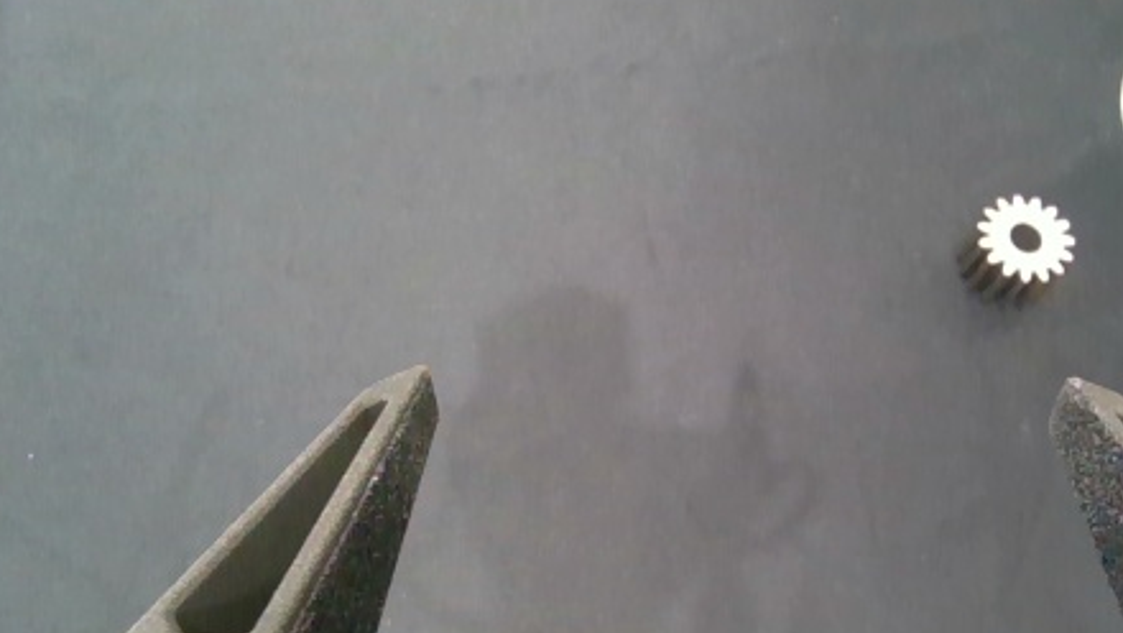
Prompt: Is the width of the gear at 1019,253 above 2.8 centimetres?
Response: yes

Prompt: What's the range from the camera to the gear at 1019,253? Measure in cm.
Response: The camera is 35.7 centimetres from the gear at 1019,253.

